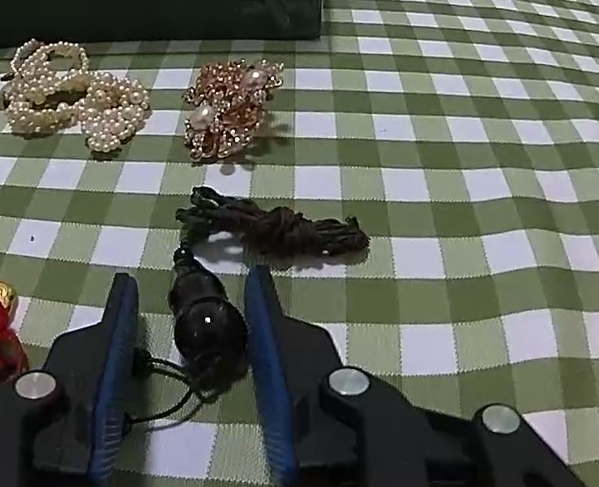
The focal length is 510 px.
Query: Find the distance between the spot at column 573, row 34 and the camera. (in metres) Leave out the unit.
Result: 0.239
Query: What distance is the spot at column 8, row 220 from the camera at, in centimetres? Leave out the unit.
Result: 14.5
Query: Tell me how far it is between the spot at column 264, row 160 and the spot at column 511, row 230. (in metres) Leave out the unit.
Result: 0.084
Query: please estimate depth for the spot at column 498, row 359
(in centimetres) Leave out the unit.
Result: 12.4
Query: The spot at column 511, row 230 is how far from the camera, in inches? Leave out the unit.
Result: 5.9
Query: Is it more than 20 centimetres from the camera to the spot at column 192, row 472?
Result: No.
